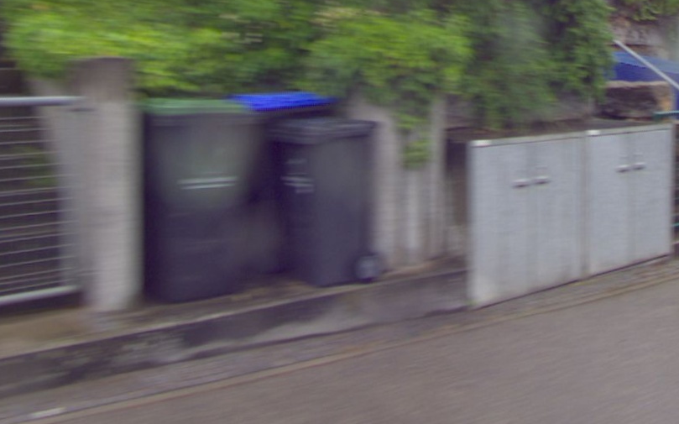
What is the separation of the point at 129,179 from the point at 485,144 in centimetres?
256

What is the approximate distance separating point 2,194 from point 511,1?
3973 millimetres

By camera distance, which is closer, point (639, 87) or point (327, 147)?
point (327, 147)

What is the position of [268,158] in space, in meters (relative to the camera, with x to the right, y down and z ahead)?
(-0.41, -0.31, 5.02)

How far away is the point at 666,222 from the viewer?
658cm

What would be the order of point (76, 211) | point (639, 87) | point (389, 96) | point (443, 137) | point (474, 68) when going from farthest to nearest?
point (639, 87) → point (474, 68) → point (443, 137) → point (389, 96) → point (76, 211)

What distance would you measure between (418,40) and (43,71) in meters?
2.16

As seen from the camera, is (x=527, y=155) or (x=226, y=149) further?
(x=527, y=155)

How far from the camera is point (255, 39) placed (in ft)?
17.8

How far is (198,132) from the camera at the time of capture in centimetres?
447

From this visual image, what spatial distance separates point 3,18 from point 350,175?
309cm

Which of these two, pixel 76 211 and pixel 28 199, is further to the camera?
pixel 28 199

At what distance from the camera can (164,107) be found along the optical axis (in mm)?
4371

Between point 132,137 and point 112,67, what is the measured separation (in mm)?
631

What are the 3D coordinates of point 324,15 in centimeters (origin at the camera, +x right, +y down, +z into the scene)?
(-9, -120, 527)

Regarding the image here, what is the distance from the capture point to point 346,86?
206 inches

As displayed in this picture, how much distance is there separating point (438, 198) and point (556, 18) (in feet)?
6.91

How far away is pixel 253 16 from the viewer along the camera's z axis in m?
5.32

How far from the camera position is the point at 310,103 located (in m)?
5.14

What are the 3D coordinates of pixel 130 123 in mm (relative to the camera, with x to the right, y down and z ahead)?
(-1024, -428, 4268)

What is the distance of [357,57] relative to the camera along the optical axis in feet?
16.1

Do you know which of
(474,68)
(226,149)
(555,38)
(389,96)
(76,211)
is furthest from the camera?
(555,38)

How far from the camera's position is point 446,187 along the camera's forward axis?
546 cm
